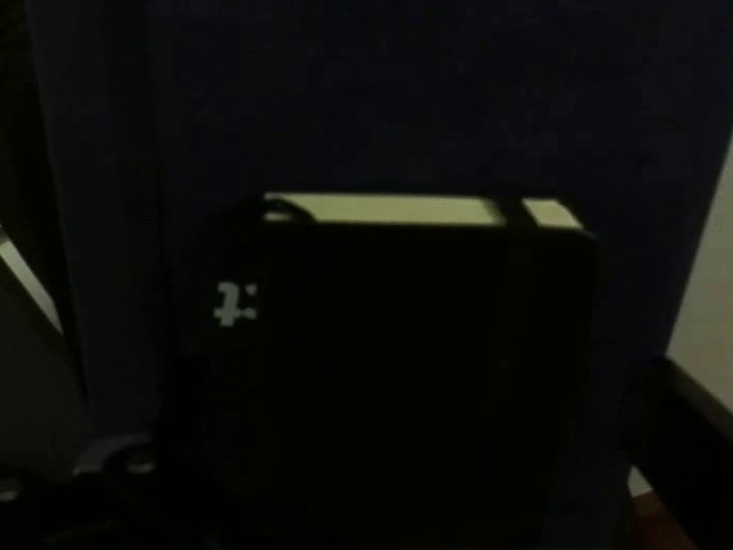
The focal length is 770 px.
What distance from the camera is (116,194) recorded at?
15.7 cm

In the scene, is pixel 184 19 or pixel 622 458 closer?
pixel 184 19

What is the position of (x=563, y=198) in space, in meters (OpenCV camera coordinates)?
(0.041, -0.016, 0.168)

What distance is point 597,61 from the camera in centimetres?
15.5

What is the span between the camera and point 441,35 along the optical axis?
149mm

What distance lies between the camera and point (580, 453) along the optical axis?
0.654ft

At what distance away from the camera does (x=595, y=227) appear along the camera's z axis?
0.17m

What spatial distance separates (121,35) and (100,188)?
0.03 m

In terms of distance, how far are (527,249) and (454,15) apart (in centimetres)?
4.6

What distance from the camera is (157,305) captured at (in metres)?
0.17

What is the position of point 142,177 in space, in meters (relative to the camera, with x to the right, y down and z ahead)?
(-0.046, -0.020, 0.155)

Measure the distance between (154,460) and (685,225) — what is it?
12.4cm

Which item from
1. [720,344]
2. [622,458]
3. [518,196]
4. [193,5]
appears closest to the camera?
[193,5]

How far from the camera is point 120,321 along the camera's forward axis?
171 millimetres

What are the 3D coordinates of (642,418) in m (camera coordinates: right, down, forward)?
(0.055, 0.029, 0.161)

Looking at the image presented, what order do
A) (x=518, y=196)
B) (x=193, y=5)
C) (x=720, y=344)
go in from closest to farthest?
(x=193, y=5)
(x=518, y=196)
(x=720, y=344)

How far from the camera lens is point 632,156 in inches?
6.51

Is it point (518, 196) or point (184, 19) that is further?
point (518, 196)

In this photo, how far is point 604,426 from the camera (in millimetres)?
197

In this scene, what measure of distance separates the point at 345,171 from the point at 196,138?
0.101 feet

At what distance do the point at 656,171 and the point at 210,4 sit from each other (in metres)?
0.10
